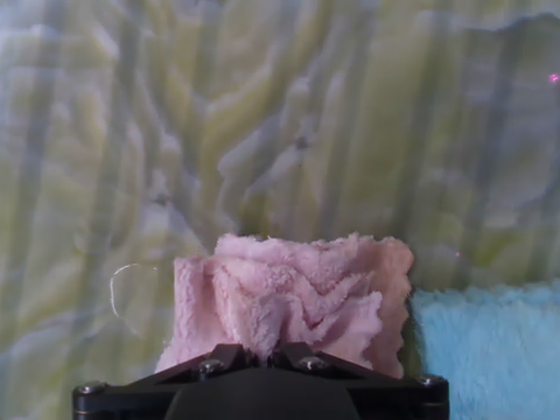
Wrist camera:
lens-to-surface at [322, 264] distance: 206 millimeters.
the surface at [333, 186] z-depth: 284 millimeters.
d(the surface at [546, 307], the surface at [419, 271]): 66 millimeters.
